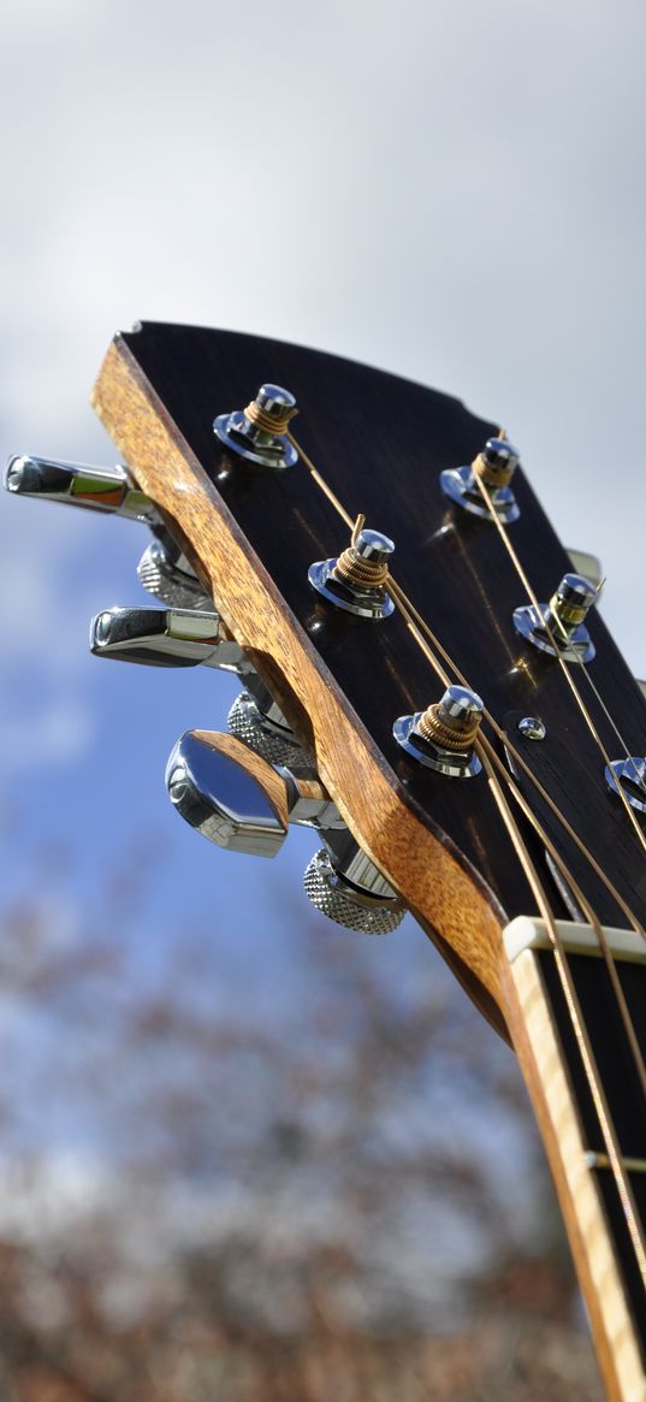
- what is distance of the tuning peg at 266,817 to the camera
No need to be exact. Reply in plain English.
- 29 cm, roughly.
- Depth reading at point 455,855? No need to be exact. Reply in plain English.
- 29 cm.
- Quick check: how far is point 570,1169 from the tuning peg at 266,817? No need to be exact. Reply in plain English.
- Somewhere around 6 cm.
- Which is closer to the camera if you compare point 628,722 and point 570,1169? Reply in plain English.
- Point 570,1169.
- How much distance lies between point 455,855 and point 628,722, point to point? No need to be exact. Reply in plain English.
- That's roughly 7 cm.
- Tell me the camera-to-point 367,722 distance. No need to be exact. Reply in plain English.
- It's about 31 cm away.
